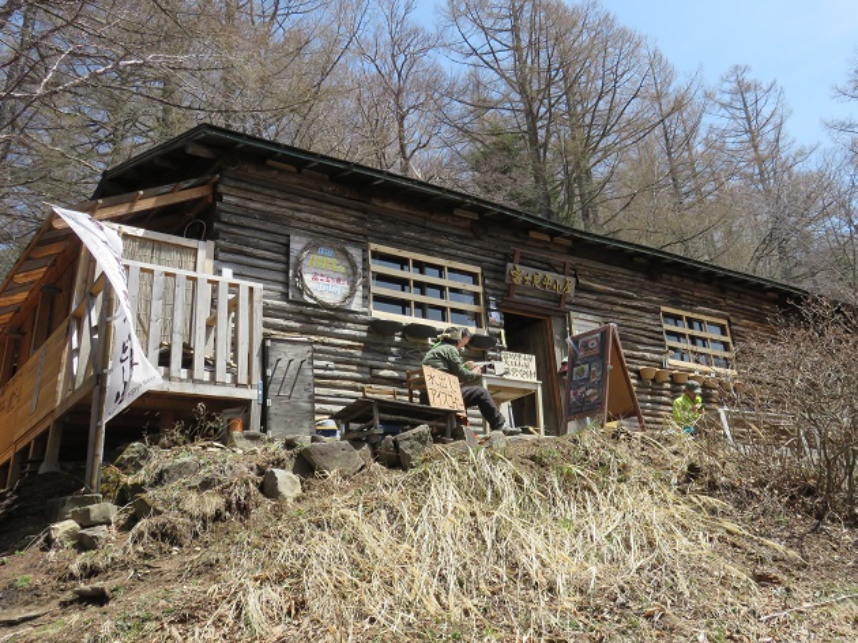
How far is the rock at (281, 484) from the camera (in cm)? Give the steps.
Edge pixels: (261, 485), (301, 485)
Physical size ≈ 35.1 cm
Size in pixels = 301 - 261 = 40 px
Focal length ≈ 820 px
Distance from the camera = focal length · physical size / size in pixels = 820 · 35.1 / 40 = 719.5 cm
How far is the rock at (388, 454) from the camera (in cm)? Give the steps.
Edge pixels: (387, 435), (387, 467)
Physical size ≈ 30.4 cm
Size in pixels = 467 - 435 = 32 px
Distance from the camera = focal length · physical size / size in pixels = 820 · 30.4 / 32 = 779.0 cm
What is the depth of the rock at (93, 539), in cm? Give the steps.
Edge pixels: (76, 542), (110, 535)
Physical size ≈ 28.5 cm
Size in pixels = √((110 - 76)² + (542 - 535)²) = 35 px
Distance from the camera = focal length · physical size / size in pixels = 820 · 28.5 / 35 = 667.7 cm
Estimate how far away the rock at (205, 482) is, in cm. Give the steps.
Edge pixels: (188, 487), (221, 478)
Physical size ≈ 29.7 cm
Size in pixels = √((221 - 188)² + (487 - 478)²) = 34 px
Distance from the camera = focal length · physical size / size in pixels = 820 · 29.7 / 34 = 716.3 cm
